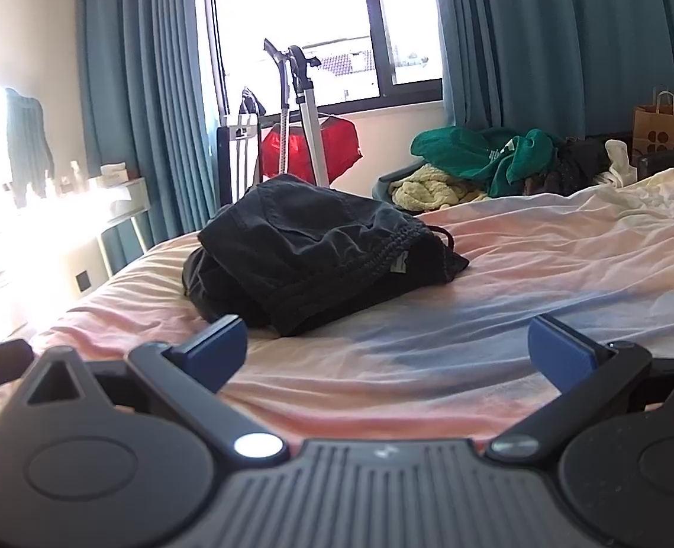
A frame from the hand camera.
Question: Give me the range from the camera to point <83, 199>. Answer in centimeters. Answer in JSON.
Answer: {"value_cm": 165}

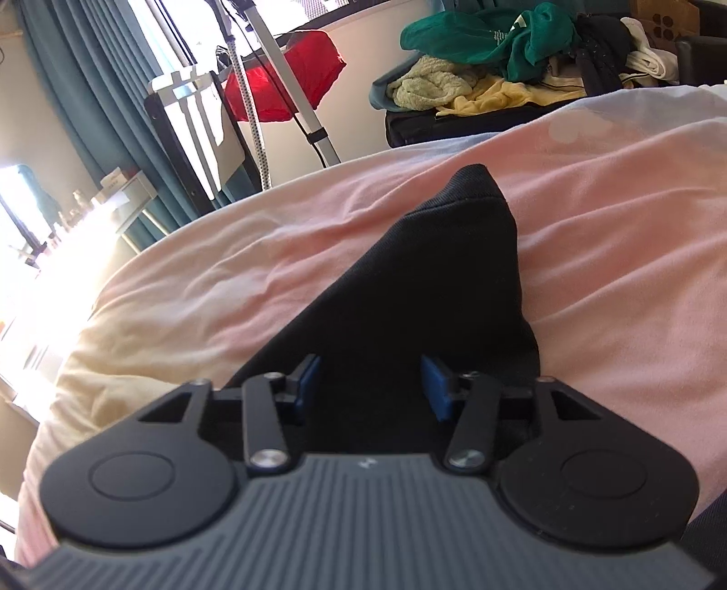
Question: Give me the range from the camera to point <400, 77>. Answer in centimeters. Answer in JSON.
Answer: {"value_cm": 104}

